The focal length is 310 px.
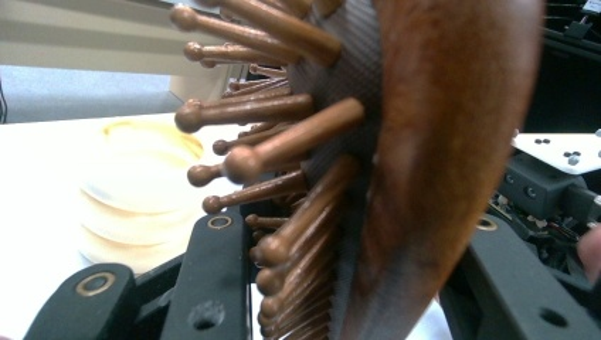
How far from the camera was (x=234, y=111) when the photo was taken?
62mm

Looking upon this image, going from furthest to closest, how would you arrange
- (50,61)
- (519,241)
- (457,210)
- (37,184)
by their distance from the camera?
(50,61) → (37,184) → (519,241) → (457,210)

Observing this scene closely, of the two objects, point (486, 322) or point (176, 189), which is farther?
point (176, 189)

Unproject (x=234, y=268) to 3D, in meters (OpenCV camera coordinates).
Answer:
(-0.014, 0.021, 0.065)

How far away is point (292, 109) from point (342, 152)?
0.047 feet

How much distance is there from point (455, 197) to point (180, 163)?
21.4 cm

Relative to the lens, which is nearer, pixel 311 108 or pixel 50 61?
pixel 311 108

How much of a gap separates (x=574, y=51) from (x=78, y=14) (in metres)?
1.73

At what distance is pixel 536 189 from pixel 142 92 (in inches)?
85.87

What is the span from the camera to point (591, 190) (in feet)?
0.64

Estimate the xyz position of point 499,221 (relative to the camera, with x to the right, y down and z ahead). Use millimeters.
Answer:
(52, 14, 79)

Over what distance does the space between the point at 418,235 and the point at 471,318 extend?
0.04m

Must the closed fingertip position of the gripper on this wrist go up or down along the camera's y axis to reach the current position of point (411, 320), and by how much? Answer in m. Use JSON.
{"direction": "down", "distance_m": 0.027}

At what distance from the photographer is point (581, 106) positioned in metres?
0.93

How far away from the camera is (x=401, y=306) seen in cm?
6.4

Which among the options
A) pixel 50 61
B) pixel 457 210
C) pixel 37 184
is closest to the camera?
pixel 457 210

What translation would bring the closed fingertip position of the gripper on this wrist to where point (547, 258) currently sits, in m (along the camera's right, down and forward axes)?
(0.146, 0.050, 0.080)

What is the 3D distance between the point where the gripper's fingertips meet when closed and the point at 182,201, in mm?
152

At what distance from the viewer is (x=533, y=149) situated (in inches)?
8.20

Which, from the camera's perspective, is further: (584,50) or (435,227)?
(584,50)

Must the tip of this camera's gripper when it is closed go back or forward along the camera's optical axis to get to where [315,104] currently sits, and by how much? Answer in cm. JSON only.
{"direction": "back", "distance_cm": 4.4}

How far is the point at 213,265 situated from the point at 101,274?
0.075ft

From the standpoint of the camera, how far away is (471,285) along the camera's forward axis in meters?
0.07

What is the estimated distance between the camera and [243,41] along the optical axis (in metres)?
0.07

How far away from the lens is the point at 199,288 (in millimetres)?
60

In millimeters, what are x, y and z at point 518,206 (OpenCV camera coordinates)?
(160, 27, 222)

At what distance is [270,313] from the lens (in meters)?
0.07
